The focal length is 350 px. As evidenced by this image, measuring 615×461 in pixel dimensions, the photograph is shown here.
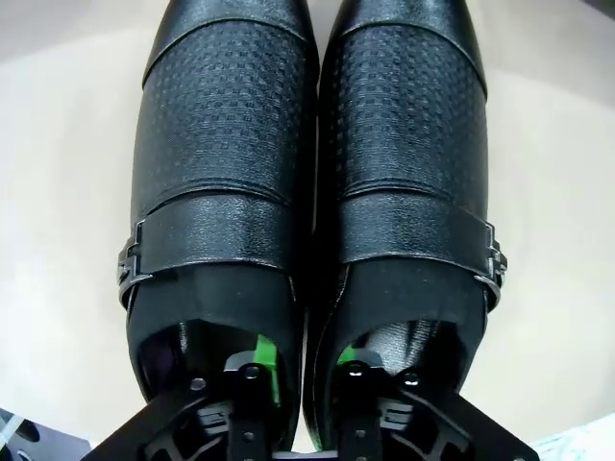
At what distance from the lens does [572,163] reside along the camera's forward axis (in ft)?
0.602

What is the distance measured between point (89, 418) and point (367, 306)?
0.284 metres

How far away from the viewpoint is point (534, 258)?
20.1 cm

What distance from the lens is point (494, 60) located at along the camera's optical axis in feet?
0.546

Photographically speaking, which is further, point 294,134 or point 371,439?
point 294,134

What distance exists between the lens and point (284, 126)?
12.1 cm

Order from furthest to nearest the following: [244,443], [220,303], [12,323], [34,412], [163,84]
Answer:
[34,412]
[12,323]
[163,84]
[220,303]
[244,443]

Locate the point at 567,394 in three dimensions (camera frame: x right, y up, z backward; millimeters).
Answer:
(250, -152, -242)

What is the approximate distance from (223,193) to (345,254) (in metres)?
0.044

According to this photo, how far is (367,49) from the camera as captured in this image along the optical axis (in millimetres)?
120

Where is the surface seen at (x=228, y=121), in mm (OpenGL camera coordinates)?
(-28, 40, -116)

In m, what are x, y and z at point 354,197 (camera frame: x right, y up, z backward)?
(0.016, 0.013, -0.114)

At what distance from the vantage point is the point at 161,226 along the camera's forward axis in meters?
0.109

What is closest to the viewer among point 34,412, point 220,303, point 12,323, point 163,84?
point 220,303

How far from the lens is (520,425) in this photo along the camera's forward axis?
248 millimetres

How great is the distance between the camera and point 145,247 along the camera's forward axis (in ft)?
0.361

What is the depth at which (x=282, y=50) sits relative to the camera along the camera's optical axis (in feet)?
0.399

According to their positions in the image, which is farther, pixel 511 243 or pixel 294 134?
pixel 511 243

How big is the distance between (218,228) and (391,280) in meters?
0.055

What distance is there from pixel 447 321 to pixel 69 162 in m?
0.216

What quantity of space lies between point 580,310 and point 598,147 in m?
0.129

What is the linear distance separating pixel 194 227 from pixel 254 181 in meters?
0.025

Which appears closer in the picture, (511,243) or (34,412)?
(511,243)
